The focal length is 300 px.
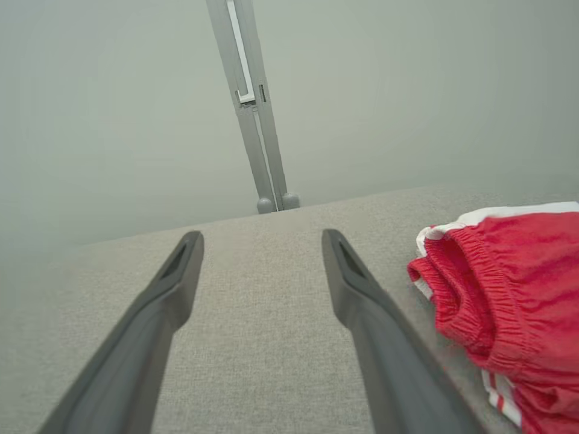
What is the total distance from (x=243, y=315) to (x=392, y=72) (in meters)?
0.571

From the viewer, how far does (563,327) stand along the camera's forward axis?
0.193 m

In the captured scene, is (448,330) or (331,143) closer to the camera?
(448,330)

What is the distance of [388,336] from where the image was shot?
70 millimetres

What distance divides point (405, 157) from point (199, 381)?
2.147 ft

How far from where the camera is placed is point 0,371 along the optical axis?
0.265 meters

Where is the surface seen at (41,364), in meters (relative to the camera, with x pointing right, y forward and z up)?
(-0.252, 0.266, -0.152)

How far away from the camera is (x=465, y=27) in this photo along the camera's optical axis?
58.7 centimetres

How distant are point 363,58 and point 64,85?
25.14 inches

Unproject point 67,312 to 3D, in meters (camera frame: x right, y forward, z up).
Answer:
(-0.269, 0.325, -0.117)

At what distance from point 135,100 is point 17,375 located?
55.0 cm

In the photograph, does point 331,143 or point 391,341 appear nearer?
point 391,341

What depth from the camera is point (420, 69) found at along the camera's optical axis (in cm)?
62.2

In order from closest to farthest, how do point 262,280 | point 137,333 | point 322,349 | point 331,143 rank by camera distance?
point 137,333 → point 322,349 → point 262,280 → point 331,143

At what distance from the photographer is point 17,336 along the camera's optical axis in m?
0.303

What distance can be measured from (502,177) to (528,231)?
0.234 meters

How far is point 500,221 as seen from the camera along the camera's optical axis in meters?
0.254

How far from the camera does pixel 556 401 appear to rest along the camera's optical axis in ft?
0.571

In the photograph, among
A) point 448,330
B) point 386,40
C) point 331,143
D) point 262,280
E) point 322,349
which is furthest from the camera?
point 331,143

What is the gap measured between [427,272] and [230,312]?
0.180 m

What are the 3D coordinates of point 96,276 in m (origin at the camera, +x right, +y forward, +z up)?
(-0.267, 0.379, -0.083)

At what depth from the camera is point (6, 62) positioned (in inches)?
21.43

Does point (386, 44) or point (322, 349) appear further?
point (386, 44)
